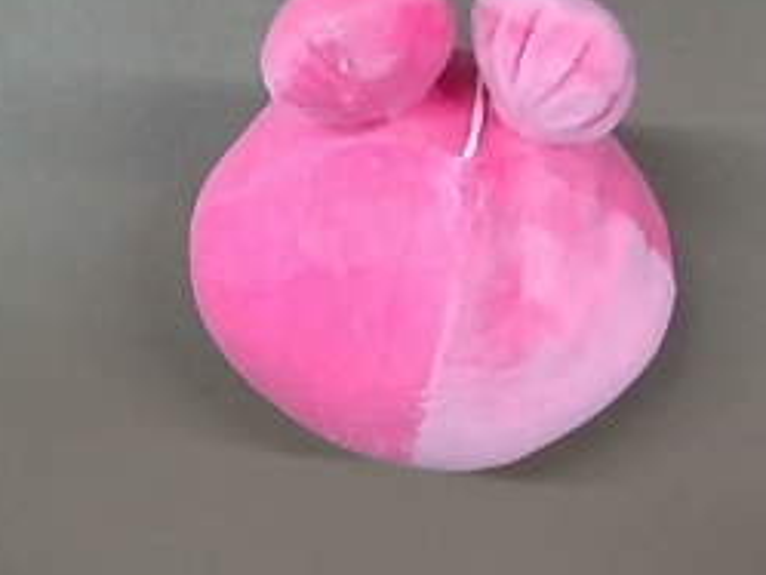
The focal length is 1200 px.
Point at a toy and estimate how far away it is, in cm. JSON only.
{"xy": [432, 265], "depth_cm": 39.7}
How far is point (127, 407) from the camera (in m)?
0.555
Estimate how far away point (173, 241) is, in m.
0.538
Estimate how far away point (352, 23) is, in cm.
34.2
